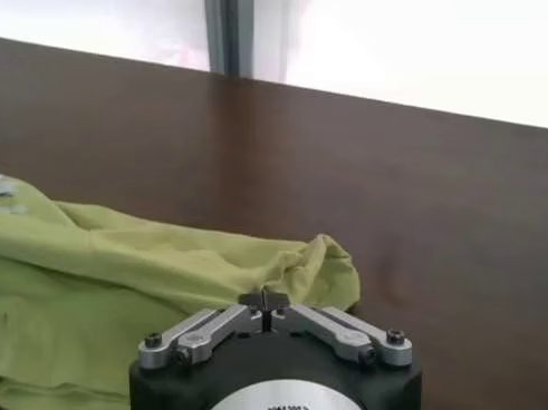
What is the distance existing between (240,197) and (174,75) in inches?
11.61

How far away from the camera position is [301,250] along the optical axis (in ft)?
0.943

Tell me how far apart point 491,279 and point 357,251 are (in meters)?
0.107

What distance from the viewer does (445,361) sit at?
261 mm

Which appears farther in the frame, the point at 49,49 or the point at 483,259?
the point at 49,49

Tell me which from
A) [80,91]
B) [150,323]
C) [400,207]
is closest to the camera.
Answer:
[150,323]

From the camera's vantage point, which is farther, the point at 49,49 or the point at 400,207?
the point at 49,49

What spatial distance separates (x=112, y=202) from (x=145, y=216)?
4.4 cm

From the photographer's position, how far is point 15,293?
0.260 m

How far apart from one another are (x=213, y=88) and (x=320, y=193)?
0.839 feet

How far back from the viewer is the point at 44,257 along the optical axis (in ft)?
0.794

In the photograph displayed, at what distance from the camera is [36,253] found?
0.242 m

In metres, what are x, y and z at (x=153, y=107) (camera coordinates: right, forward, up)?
(-0.164, 0.490, 0.133)

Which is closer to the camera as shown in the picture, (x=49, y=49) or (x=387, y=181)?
(x=387, y=181)

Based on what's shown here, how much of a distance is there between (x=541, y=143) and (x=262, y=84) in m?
0.354

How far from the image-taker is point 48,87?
0.525 metres

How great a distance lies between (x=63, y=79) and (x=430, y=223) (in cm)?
54.9

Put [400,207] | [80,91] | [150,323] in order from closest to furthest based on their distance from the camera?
[150,323] < [400,207] < [80,91]

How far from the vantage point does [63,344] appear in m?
0.239

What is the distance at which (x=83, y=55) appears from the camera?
60.9cm

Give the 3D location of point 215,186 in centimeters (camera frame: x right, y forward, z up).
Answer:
(-6.1, 38.0, 1.9)

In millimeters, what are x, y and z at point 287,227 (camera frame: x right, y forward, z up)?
(12, 342, -21)

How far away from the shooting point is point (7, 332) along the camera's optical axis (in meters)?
0.241
